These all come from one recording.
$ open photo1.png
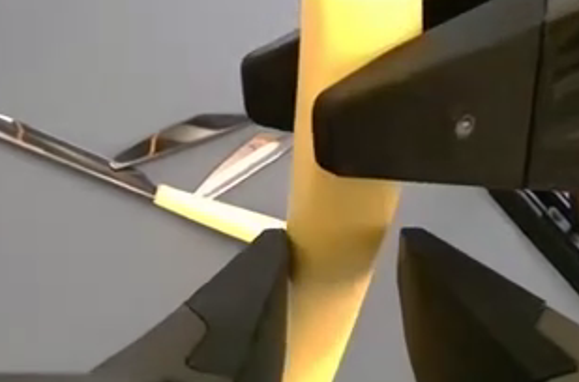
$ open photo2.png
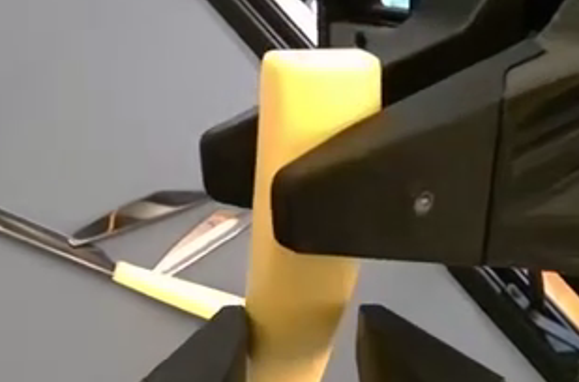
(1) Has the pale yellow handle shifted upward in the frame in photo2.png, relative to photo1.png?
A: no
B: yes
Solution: A: no
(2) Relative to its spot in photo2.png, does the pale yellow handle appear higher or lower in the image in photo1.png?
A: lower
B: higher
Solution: B: higher
